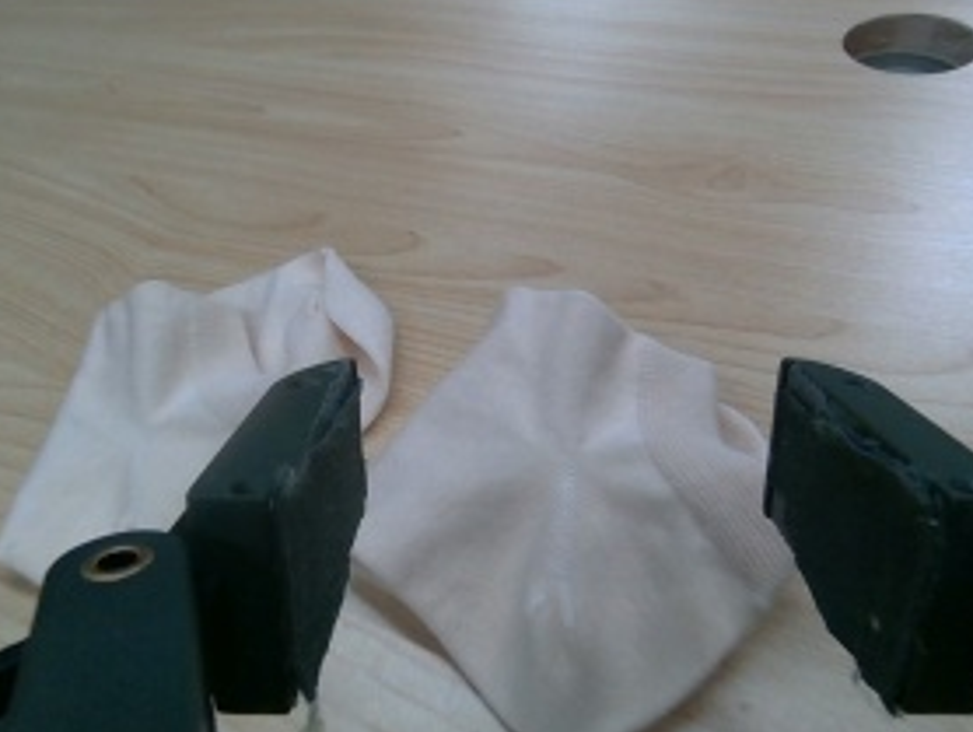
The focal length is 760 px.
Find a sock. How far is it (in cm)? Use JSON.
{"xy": [572, 541], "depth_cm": 16.4}
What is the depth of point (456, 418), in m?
0.184
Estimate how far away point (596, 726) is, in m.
0.147
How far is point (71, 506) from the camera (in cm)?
19.1
